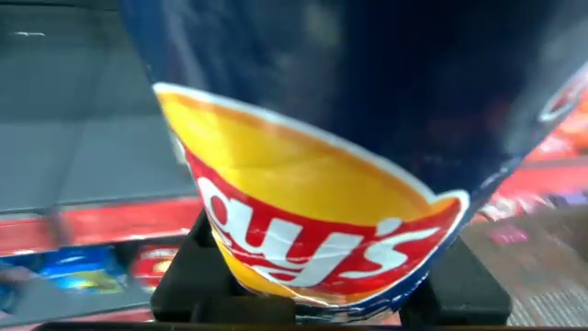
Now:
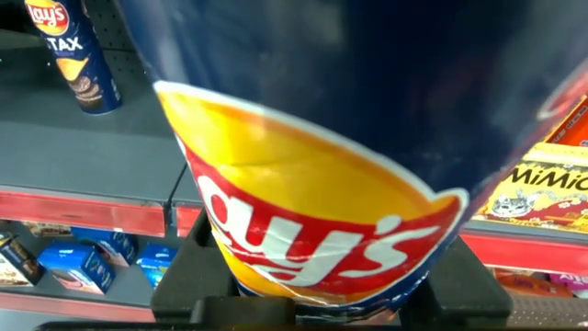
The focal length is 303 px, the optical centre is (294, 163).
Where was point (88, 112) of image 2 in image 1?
out of view
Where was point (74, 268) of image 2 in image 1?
out of view
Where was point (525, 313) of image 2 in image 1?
hidden
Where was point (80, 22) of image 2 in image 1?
out of view
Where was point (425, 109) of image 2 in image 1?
on the gripper
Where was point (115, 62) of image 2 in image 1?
out of view
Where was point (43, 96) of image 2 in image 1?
out of view
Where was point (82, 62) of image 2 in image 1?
out of view
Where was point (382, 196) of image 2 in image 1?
moved
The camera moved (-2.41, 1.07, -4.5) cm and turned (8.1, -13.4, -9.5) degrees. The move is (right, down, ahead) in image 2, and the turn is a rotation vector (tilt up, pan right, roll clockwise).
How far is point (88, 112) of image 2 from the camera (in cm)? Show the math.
In image 1: out of view, so can't triangulate
Depth ≈ 49.3 cm
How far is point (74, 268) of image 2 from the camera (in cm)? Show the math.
In image 1: out of view, so can't triangulate
Depth ≈ 59.5 cm
